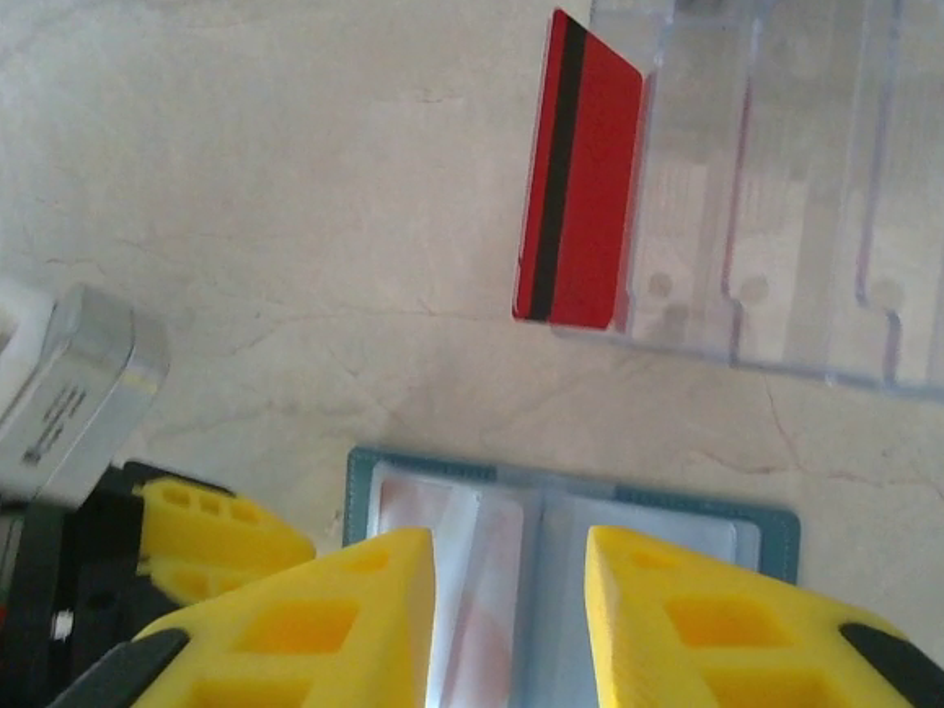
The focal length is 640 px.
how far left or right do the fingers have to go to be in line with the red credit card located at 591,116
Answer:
right 1.0in
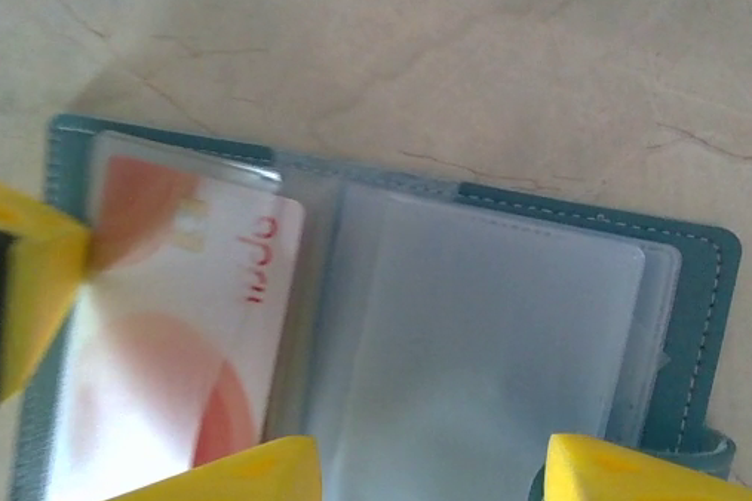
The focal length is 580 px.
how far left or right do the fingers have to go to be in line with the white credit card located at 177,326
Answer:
left 2.2in
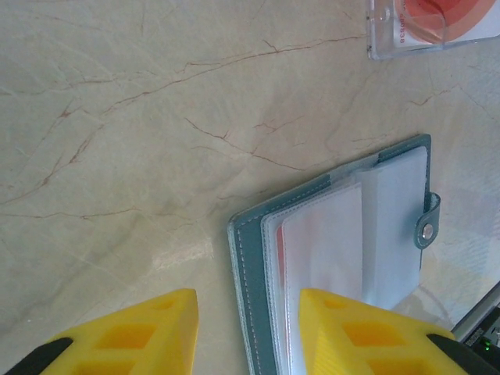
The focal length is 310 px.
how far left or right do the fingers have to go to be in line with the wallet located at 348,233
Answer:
right 1.9in
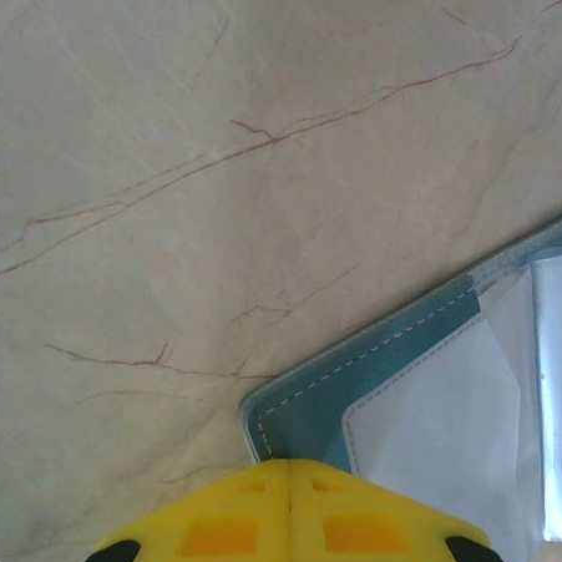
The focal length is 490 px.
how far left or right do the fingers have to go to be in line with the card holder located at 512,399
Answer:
right 2.3in
